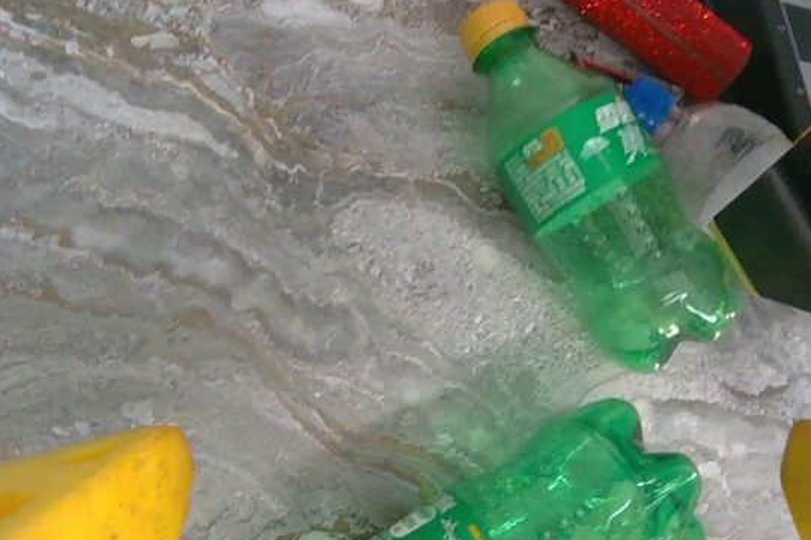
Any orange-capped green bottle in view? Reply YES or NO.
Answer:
YES.
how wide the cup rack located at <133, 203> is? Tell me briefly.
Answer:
I can't tell, because I don't see any cup rack.
